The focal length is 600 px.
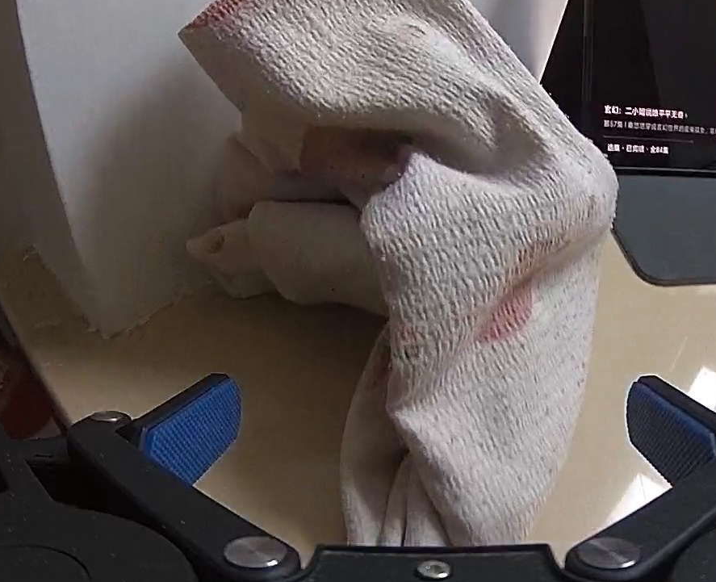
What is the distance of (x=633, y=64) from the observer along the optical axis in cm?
31.5

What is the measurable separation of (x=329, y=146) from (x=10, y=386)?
811 millimetres

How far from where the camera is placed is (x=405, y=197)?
171 mm

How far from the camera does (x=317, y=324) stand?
0.254 m

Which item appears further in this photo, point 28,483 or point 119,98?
point 119,98

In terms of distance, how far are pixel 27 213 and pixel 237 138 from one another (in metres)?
0.108

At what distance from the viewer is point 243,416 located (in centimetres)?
21.9

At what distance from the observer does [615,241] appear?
29.4 cm

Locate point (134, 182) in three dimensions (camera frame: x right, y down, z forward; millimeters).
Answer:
(-86, -39, 215)

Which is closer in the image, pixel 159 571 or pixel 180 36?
pixel 159 571

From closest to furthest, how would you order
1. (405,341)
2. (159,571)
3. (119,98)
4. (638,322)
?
(159,571), (405,341), (119,98), (638,322)

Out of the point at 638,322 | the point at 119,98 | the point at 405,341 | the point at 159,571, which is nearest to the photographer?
the point at 159,571

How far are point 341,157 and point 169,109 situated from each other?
0.230ft

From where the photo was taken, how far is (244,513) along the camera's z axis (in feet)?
0.622

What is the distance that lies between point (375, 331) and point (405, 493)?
9.1cm

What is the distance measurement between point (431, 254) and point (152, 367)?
0.134 meters

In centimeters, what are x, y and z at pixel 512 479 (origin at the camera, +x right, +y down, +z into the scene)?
(4.5, 5.7, 17.0)

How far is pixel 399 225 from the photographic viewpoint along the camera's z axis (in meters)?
0.166

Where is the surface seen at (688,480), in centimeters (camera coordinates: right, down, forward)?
(4.5, 2.8, 7.1)

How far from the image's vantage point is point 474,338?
0.572 feet

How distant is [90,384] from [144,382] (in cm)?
2.4

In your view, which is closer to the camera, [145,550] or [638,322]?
[145,550]

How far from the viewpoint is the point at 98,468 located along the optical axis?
0.082 metres
